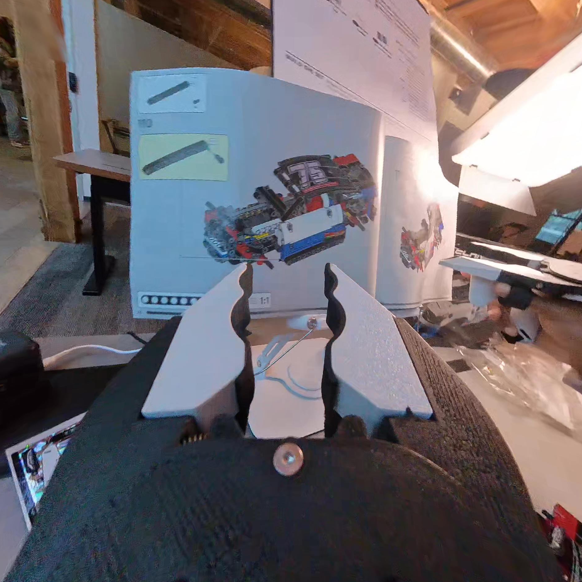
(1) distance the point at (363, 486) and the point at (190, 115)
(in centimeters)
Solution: About 23.5 centimeters, straight-line.
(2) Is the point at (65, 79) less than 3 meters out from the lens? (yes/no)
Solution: Yes.
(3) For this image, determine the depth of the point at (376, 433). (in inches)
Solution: Around 2.6 inches.
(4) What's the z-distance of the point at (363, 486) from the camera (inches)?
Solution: I'd say 1.8 inches.
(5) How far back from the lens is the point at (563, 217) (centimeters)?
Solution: 467.7 centimeters.
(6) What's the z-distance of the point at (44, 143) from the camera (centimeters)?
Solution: Looks like 160.4 centimeters.
